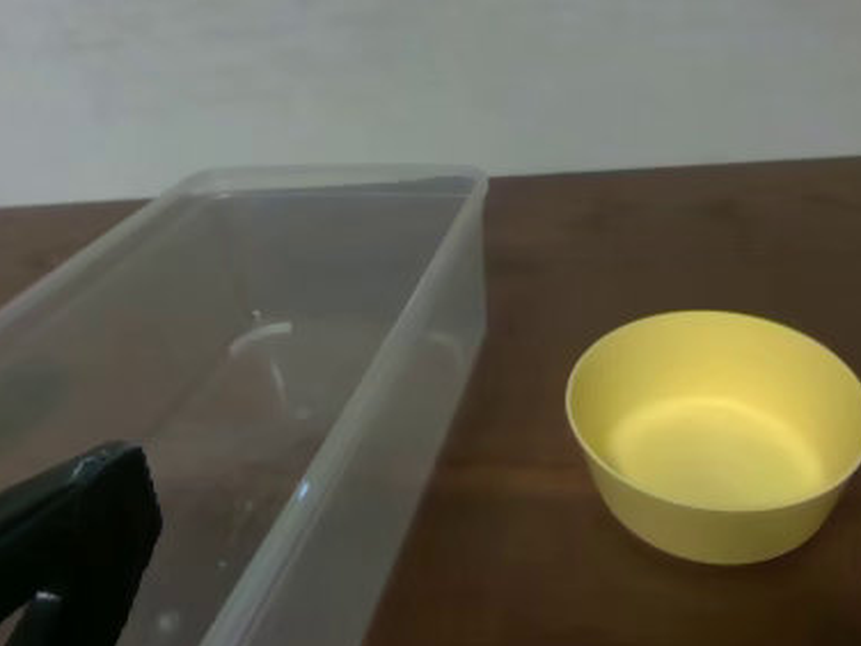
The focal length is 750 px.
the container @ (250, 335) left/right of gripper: left
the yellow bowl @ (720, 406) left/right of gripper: right
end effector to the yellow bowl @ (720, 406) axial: 0.220 metres
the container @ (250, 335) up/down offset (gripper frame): down 0.172 metres
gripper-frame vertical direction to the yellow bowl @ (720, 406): down
